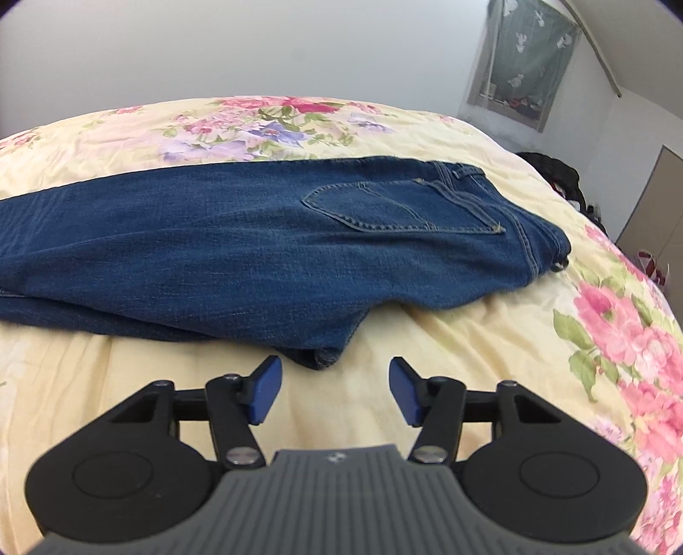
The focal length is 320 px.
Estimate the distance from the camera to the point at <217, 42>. 120.9cm
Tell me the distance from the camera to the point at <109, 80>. 115.1cm
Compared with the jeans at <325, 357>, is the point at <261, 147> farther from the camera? yes
